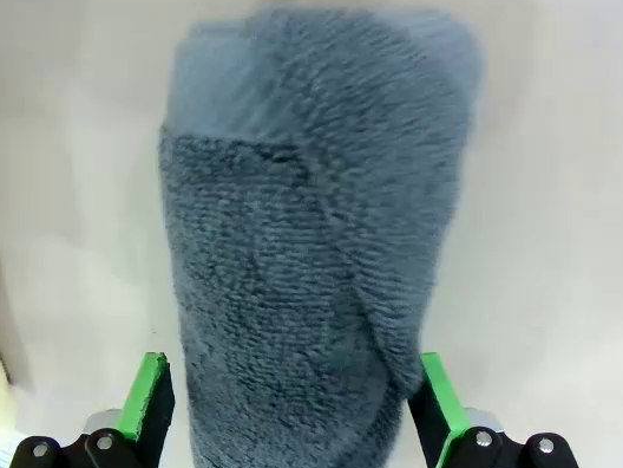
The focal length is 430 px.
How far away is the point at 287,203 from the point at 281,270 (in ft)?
0.053

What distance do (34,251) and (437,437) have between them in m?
0.176

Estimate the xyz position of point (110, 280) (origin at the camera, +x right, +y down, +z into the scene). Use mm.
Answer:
(-85, 19, 164)

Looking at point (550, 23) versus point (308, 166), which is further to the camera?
point (550, 23)

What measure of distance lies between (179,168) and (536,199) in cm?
12.1

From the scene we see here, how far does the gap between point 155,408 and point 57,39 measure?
13.6 centimetres

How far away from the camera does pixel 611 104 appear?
0.124 m

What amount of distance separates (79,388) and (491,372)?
0.206m

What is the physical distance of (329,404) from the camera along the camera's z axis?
0.110 meters

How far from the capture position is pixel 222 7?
0.406ft

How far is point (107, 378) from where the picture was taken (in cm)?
18.6

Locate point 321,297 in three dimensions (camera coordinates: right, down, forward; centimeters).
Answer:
(0.3, 1.6, 10.4)

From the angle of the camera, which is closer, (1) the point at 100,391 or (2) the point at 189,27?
(2) the point at 189,27

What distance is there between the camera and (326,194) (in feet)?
0.315

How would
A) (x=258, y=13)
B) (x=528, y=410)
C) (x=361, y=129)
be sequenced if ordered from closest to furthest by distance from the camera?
1. (x=361, y=129)
2. (x=258, y=13)
3. (x=528, y=410)

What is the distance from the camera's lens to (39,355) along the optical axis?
18.5 cm

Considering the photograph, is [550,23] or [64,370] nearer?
[550,23]

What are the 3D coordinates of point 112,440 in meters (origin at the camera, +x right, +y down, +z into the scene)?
(-0.048, 0.049, 0.086)

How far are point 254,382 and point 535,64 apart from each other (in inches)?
5.34

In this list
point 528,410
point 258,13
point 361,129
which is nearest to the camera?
point 361,129

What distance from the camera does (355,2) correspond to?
0.121 metres

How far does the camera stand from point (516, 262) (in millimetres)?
148

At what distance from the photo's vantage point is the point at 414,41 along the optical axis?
0.088 m
